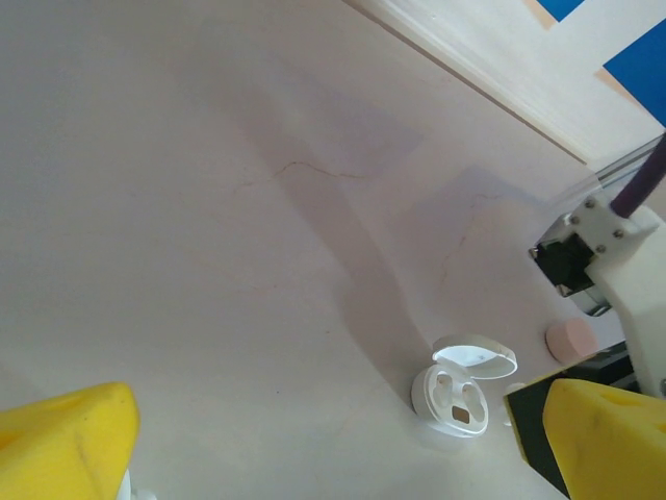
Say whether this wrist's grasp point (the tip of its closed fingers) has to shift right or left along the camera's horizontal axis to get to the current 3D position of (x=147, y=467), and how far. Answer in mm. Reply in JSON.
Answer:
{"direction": "left", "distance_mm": 77}

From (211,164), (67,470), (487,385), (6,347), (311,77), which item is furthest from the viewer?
(311,77)

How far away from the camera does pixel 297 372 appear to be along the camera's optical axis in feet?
0.736

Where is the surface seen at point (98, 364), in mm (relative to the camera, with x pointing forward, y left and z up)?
(172, 100, -48)

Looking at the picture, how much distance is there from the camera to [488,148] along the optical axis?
1.772 ft

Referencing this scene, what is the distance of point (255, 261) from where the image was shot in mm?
243

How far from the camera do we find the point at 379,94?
1.419ft

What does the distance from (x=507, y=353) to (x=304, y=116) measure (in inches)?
9.23

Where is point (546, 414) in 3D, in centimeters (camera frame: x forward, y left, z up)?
(9.3, -4.9, -3.8)

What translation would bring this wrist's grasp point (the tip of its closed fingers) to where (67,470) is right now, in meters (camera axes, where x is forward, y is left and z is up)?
(-0.022, 0.049, -0.004)

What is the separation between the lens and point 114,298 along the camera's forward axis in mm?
187

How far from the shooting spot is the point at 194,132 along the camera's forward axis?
0.261 metres

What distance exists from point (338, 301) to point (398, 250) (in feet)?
0.277

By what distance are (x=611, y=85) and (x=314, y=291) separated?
682 millimetres

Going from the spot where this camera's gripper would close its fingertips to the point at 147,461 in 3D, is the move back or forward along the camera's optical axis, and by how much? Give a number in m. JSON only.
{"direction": "forward", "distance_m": 0.072}

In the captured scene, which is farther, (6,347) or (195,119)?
(195,119)

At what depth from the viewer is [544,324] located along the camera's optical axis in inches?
16.12

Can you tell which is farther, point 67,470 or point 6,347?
point 6,347

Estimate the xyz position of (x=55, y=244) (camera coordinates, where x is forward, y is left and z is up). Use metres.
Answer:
(0.184, 0.126, 0.002)

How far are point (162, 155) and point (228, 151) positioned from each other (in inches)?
1.77

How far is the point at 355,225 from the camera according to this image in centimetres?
31.1

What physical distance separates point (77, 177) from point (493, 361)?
265 millimetres

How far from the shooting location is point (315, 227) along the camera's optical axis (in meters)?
0.285

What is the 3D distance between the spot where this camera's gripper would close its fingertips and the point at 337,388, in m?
0.148

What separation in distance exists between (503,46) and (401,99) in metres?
0.250

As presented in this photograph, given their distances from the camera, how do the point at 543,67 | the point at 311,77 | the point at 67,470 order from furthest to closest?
1. the point at 543,67
2. the point at 311,77
3. the point at 67,470

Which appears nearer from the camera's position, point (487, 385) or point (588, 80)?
point (487, 385)
